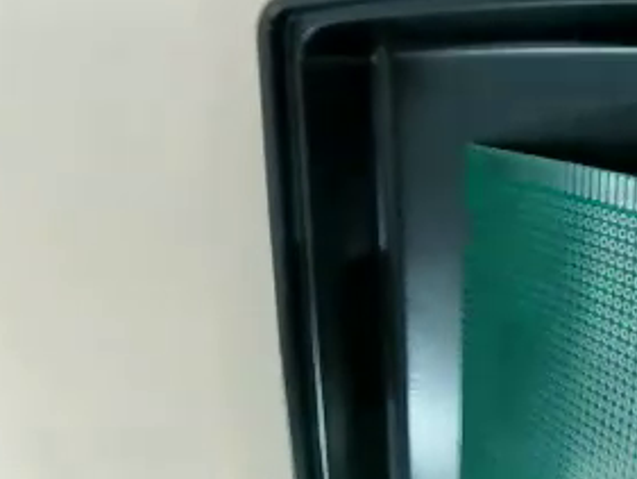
(1) Quick sanity check: point (597,39) more than 9.5 cm out from the camera?
[A] No
[B] Yes
Solution: [B] Yes
(2) Tell me: point (488,234) or point (221,228), which is nearer the camera?
[A] point (221,228)
[B] point (488,234)
Solution: [B] point (488,234)
(3) Ranking point (590,316) and point (361,66) by distance from the camera, which comes out farther?
[A] point (361,66)
[B] point (590,316)
Solution: [A] point (361,66)
(4) I'd like the distance from the camera to point (561,225).
[A] 34.7 cm
[B] 51.6 cm
[C] 23.4 cm
[D] 15.7 cm
Solution: [D] 15.7 cm
(5) Depth estimate for point (601,173), please.
[A] 20.5 cm
[B] 14.6 cm
Solution: [B] 14.6 cm
(6) How far does point (590,316) sit from point (221,228)?
[A] 7.1 cm
[B] 12.0 cm
Solution: [B] 12.0 cm
(7) Not the pixel distance, the real one: how far is point (488,234) from point (561,225)?
[A] 4.1 cm
[B] 2.3 cm
Solution: [B] 2.3 cm
